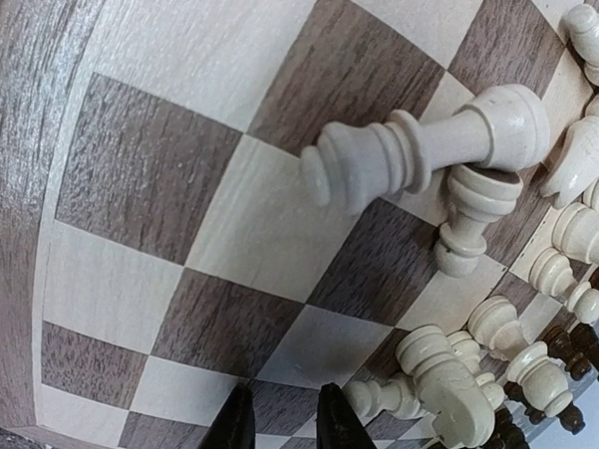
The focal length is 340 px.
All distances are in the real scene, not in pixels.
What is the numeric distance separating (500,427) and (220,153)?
19.8 centimetres

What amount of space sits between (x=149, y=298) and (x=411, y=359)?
72 mm

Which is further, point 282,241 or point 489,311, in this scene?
point 489,311

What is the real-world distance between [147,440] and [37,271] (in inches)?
3.03

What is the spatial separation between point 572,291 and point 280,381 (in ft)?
0.310

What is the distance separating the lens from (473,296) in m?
0.095

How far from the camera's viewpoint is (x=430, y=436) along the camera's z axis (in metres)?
0.143

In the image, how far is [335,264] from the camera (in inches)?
3.01

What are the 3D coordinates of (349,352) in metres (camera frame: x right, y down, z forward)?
(0.014, 0.037, 0.093)

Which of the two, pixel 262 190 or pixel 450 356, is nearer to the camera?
pixel 262 190

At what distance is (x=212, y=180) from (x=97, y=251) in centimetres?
2.9

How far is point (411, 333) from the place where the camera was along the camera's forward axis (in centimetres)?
9.5

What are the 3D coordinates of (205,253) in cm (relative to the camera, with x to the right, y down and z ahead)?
(-1.9, 0.6, 6.8)

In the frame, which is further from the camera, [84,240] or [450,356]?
[450,356]

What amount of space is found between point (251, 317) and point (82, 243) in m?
0.042

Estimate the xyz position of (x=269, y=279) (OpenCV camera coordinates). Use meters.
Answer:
(-0.007, 0.012, 0.075)

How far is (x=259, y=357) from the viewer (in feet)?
0.282

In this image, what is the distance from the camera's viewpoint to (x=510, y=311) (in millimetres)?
93

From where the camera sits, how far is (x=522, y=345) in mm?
82

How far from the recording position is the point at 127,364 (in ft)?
0.257

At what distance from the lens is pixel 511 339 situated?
0.086m
